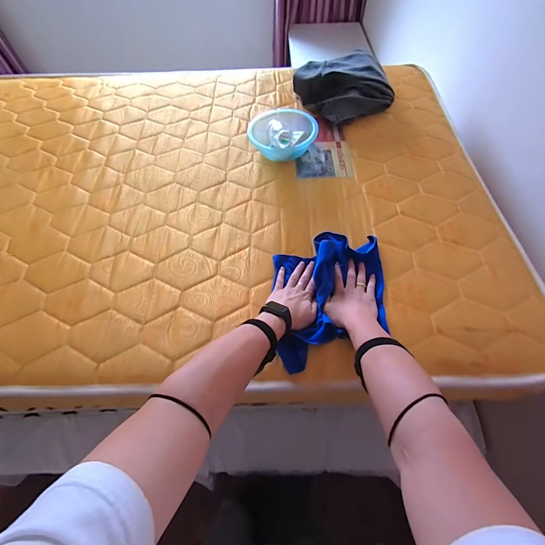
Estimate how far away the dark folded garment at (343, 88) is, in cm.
93.8
